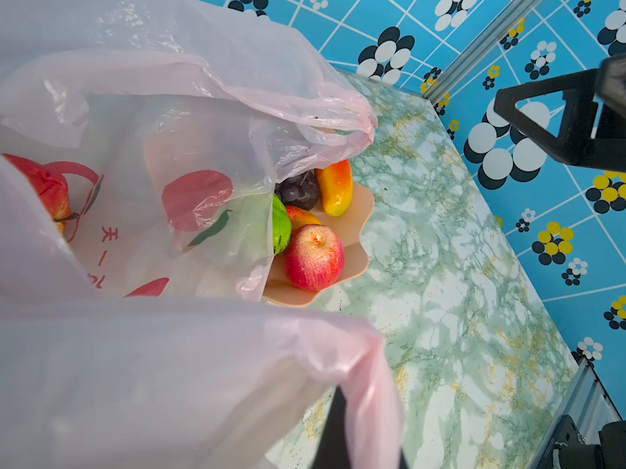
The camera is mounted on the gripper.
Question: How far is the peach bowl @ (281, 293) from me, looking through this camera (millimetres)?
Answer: 286 mm.

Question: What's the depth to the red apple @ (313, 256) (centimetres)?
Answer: 28.8 cm.

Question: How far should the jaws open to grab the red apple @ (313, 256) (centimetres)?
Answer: 5.5 cm.

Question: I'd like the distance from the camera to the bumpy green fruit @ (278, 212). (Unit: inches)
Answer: 11.1 in.

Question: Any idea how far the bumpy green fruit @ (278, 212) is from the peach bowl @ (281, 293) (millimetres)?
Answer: 69 mm.

